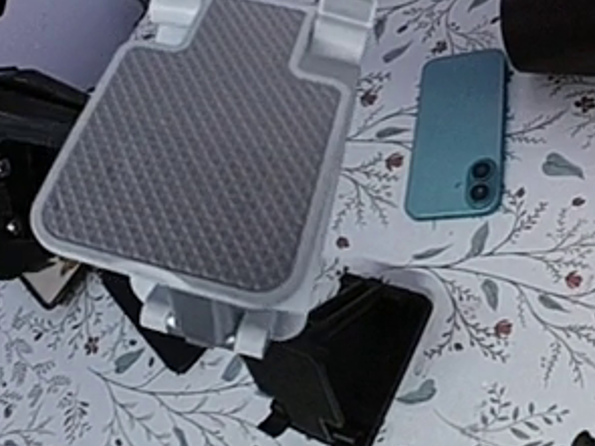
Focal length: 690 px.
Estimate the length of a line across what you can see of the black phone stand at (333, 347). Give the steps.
Physical size ≈ 10.6 cm
Opposite edges: (296, 429), (365, 279)
Apparent size = √((365 − 296)² + (429 − 279)²) = 165 px
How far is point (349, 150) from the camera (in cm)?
55.1
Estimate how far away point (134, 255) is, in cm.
14.7
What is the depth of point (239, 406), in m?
0.469
